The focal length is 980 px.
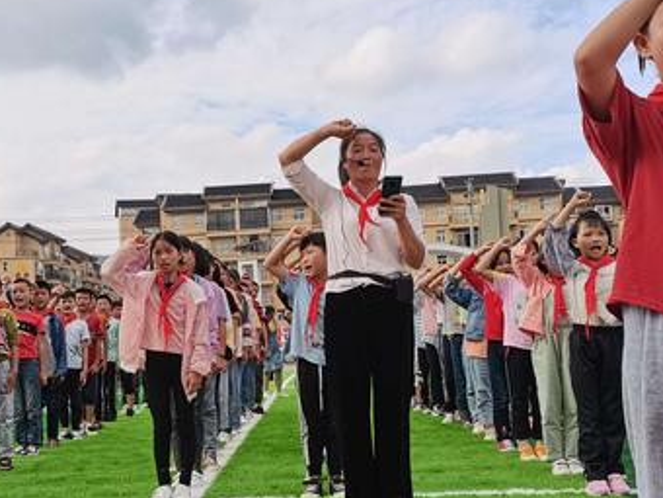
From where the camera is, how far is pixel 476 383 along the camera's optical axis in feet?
39.6

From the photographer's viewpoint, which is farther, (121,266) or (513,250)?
(513,250)

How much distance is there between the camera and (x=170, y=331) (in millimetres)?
7518

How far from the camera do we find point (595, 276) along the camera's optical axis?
7353 millimetres

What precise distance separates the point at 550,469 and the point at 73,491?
163 inches

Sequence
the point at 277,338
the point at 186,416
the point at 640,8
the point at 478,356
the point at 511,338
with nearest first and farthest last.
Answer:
1. the point at 640,8
2. the point at 186,416
3. the point at 511,338
4. the point at 478,356
5. the point at 277,338

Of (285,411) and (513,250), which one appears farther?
(285,411)

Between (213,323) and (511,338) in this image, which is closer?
(213,323)

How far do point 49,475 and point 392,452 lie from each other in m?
4.74

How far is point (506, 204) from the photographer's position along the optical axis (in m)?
13.4

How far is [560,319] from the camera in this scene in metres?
8.18

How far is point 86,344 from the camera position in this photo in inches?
595

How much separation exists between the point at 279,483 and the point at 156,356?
1.77 m

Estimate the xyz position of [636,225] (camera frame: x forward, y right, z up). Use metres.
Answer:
(3.14, 0.92, 0.06)

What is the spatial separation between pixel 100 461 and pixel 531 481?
4.88 metres

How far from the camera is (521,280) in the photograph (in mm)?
9743

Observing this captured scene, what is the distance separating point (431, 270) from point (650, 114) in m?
9.44

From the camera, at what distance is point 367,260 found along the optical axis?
591cm

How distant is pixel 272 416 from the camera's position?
17.6 m

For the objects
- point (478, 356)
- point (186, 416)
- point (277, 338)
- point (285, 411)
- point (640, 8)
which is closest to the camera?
point (640, 8)

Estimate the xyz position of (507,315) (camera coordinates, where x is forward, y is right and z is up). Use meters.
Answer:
(9.91, 1.72, -0.67)

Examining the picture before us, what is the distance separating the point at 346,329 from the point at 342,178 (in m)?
0.92

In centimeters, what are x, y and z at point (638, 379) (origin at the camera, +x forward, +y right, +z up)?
(307, 92, -40)
